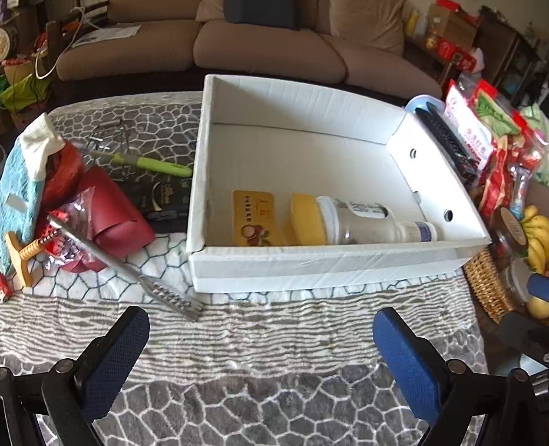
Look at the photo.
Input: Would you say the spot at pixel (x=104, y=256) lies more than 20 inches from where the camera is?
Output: Nope.
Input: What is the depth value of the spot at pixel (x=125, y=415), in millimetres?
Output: ~183 millimetres.
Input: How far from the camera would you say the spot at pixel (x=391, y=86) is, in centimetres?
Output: ~105.8 centimetres.
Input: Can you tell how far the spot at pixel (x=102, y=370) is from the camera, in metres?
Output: ~0.061 metres.
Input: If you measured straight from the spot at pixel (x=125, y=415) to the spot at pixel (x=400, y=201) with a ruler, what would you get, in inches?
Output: ~20.0 inches.
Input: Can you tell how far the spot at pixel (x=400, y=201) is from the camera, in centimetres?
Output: ~44.2 centimetres.
